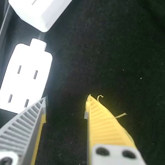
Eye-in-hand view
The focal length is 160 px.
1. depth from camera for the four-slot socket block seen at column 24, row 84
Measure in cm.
10.9 centimeters.
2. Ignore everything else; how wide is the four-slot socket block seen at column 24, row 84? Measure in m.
0.028 meters.
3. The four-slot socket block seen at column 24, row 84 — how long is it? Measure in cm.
5.5 centimeters.
